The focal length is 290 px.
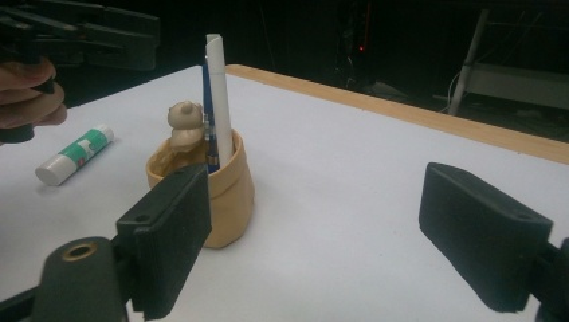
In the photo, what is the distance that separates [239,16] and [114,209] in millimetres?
1364

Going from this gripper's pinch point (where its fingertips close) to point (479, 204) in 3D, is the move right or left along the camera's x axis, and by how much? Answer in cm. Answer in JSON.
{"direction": "right", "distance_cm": 3.8}

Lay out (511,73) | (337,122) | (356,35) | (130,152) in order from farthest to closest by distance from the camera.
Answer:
(356,35) > (511,73) > (337,122) > (130,152)

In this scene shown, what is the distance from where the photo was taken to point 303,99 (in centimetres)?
47.8

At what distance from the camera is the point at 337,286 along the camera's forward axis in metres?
0.210

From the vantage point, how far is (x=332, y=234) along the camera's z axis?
0.818 feet

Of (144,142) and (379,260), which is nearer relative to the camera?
(379,260)

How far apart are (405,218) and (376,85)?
196.9 cm

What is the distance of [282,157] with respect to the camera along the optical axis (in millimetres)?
346

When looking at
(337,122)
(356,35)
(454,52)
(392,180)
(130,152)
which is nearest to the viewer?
(392,180)

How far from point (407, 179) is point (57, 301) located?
0.306 metres

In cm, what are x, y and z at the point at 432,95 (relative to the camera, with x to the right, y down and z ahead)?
(85.1, -37.4, 167.3)

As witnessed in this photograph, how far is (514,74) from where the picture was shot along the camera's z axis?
1.366 meters

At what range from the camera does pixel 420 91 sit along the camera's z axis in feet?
5.695

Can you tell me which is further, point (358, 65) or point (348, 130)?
point (358, 65)

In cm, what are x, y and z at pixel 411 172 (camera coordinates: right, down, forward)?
(13.6, 1.3, 31.4)

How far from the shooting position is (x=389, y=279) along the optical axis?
212 mm

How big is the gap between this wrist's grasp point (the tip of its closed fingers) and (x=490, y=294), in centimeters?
6.4

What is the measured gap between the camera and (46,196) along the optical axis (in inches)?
11.82

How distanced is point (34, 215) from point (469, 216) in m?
0.356

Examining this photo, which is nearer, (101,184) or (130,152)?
(101,184)

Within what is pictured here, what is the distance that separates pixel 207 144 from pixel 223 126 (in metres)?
0.024

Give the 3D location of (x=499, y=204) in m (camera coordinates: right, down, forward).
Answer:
(0.050, 0.010, 0.067)

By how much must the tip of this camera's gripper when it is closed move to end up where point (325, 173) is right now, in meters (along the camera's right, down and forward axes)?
(0.035, 0.008, 0.205)

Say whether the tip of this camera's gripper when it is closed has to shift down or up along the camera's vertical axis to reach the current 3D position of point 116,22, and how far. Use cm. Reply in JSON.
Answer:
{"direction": "up", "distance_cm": 12.2}

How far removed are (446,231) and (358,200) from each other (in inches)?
7.92

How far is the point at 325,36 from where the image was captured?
1454mm
